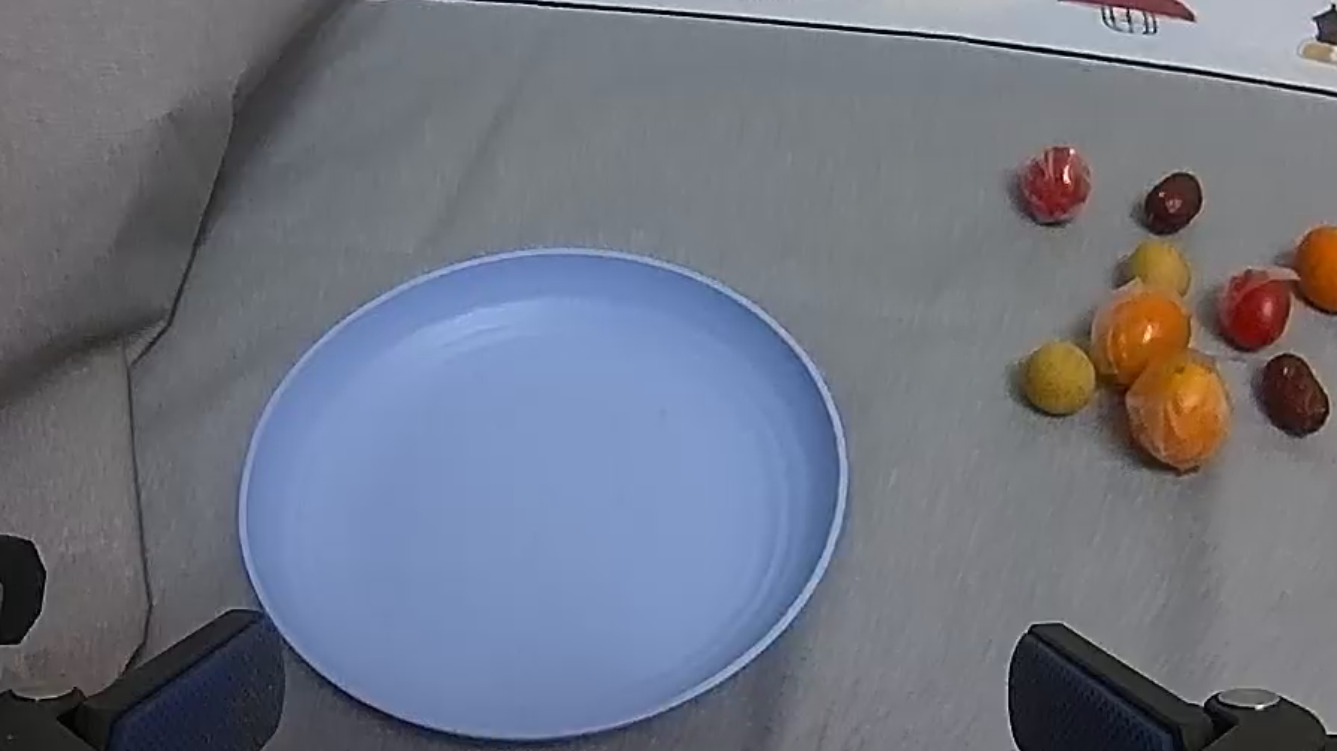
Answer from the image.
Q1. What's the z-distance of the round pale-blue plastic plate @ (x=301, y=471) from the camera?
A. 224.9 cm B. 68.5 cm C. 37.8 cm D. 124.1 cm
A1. C

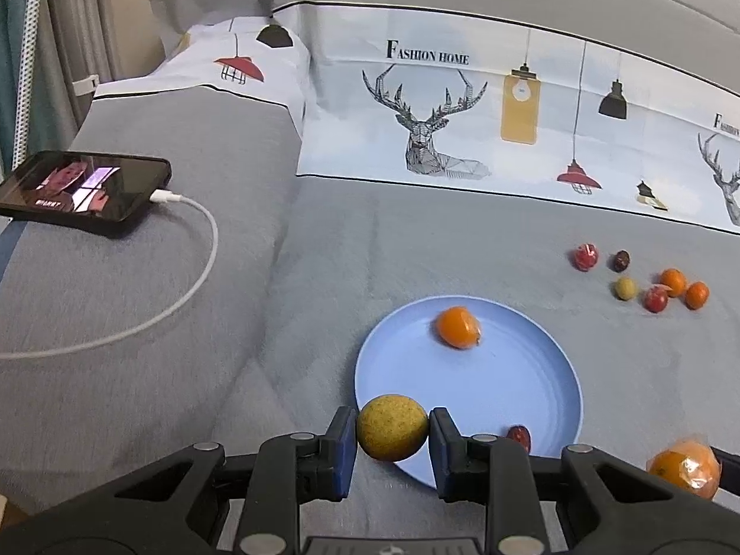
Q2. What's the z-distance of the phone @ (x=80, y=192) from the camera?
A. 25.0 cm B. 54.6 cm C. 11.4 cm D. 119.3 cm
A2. A

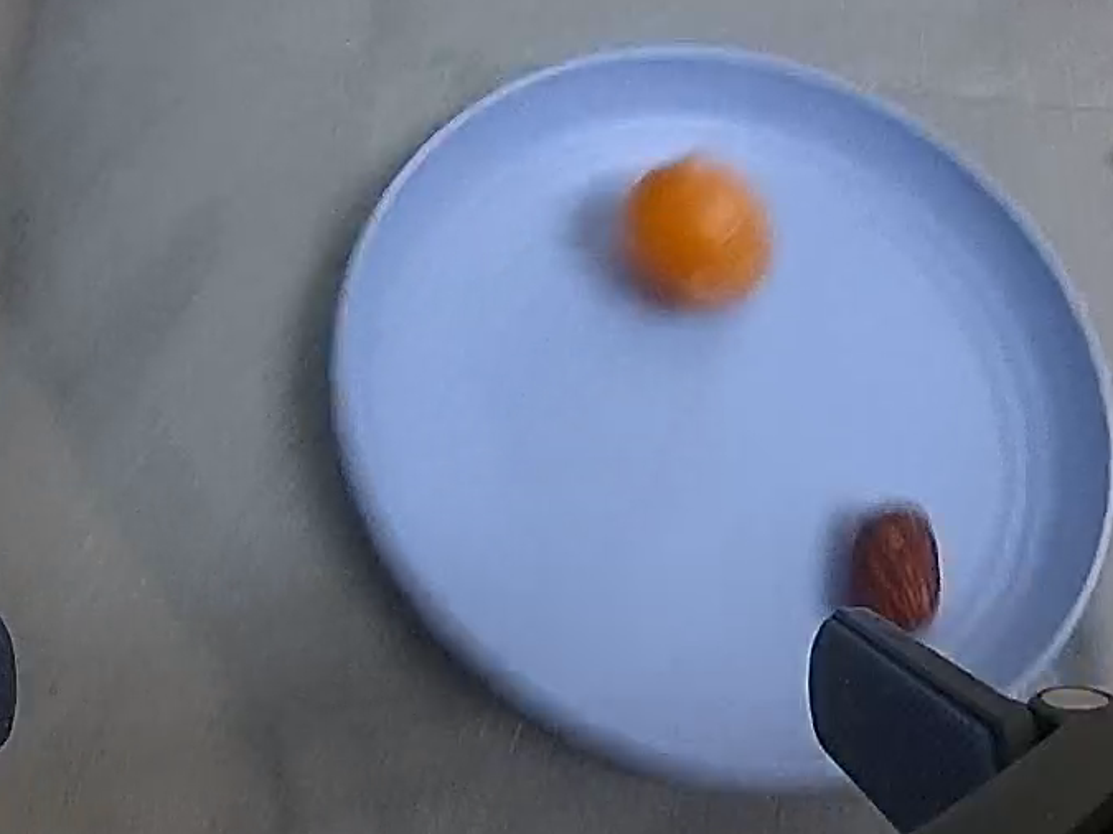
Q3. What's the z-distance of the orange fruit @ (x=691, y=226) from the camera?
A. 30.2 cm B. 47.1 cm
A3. A

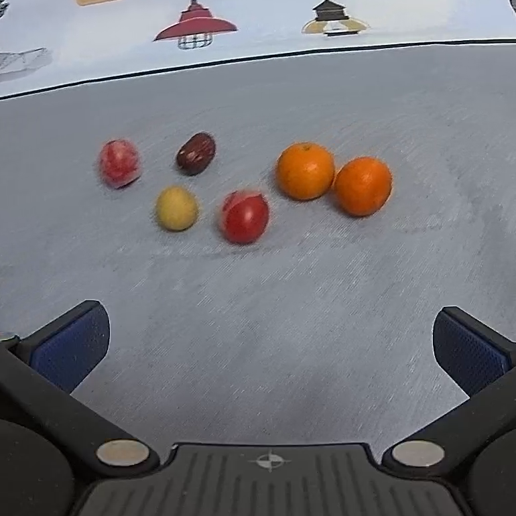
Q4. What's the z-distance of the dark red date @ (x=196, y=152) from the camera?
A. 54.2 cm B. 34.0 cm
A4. B

